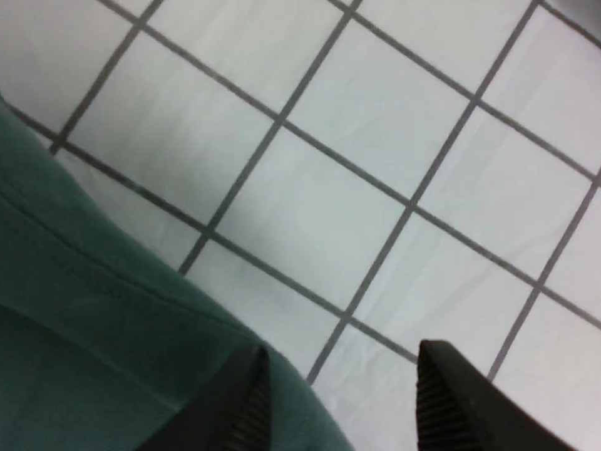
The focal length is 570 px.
**How far does point <171, 173> lie from the point of view of this shot?
A) 6.4 inches
B) 3.0 inches**
A)

**From this vantage point, how far off is point <166, 74>?
A) 3.2 inches
B) 1.6 inches
C) 6.5 inches**
C)

**From where this photo was taken, how far away is point <320, 59>?
A) 6.8 inches
B) 4.6 inches**
A)

**I want to know how far point <244, 115> is from the camera.
A) 14.1 inches
B) 6.6 inches**
B)

